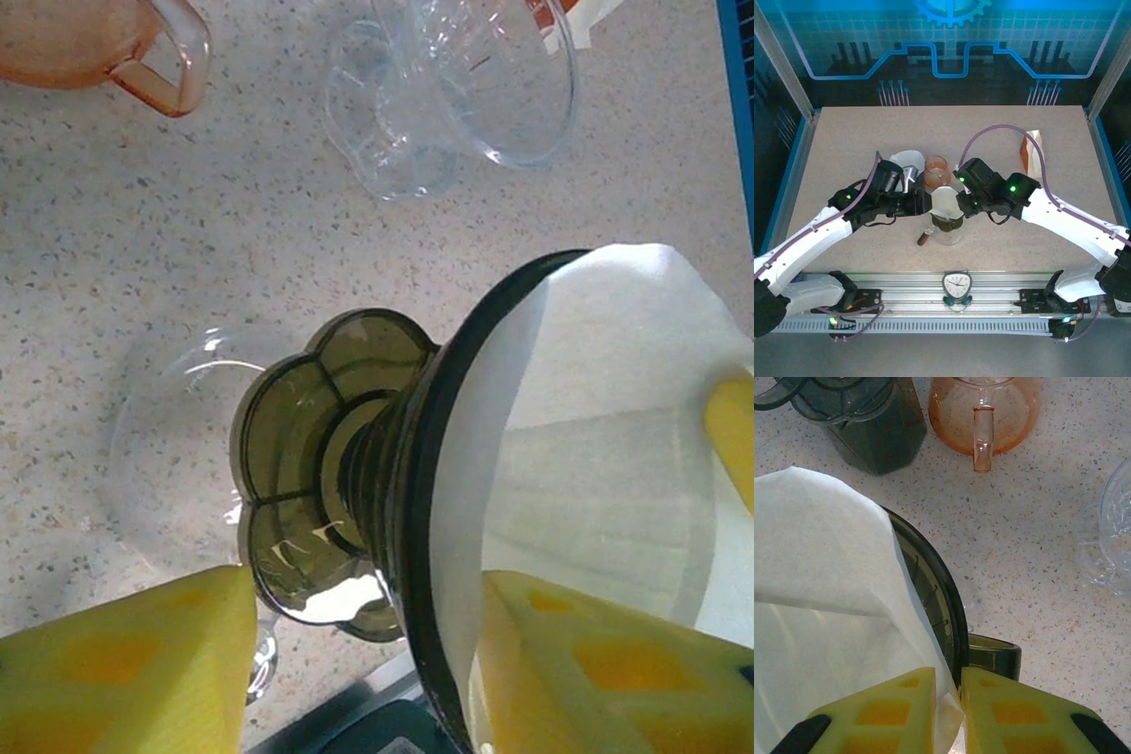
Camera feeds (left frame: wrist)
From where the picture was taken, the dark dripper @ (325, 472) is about 169 mm away.
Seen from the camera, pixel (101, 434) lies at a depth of 241 mm.
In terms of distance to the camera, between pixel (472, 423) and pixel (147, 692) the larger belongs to pixel (472, 423).
